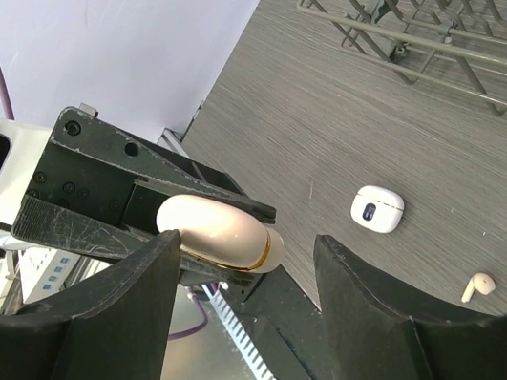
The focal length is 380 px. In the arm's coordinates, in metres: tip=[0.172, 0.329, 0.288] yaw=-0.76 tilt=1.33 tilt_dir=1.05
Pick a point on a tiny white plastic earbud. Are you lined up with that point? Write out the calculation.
Tiny white plastic earbud: at (481, 283)
Spot straight below the gripper: (460, 295)
Gap right in the image: about 0.021 m
Gap up in the image: about 0.007 m
Image right, in the arm's axes = (cos(yaw), sin(yaw)) = (cos(-0.76), sin(-0.76)) = (0.725, -0.689)
Image up, in the arm's axes = (-sin(yaw), cos(yaw)) = (0.689, 0.725)
Move = gap right * image right + gap up * image up = 0.021 * (0.725, -0.689) + 0.007 * (0.689, 0.725) = (0.020, -0.009) m
New position = tip + move = (0.172, 0.329) + (0.020, -0.009) = (0.192, 0.320) m
Length of the move = sqrt(0.020^2 + (-0.009)^2) = 0.022 m
Lined up (within 0.02 m)? 0.022 >= 0.02, so no
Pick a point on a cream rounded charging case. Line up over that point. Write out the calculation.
Cream rounded charging case: at (377, 209)
Spot straight below the gripper: (460, 295)
Gap right in the image: about -0.056 m
Gap up in the image: about 0.086 m
Image right, in the arm's axes = (cos(yaw), sin(yaw)) = (cos(-0.76), sin(-0.76)) = (0.725, -0.689)
Image up, in the arm's axes = (-sin(yaw), cos(yaw)) = (0.689, 0.725)
Move = gap right * image right + gap up * image up = -0.056 * (0.725, -0.689) + 0.086 * (0.689, 0.725) = (0.019, 0.101) m
New position = tip + move = (0.172, 0.329) + (0.019, 0.101) = (0.191, 0.430) m
Length of the move = sqrt(0.019^2 + 0.101^2) = 0.103 m
Lined up already (within 0.02 m)? 0.103 >= 0.02, so no
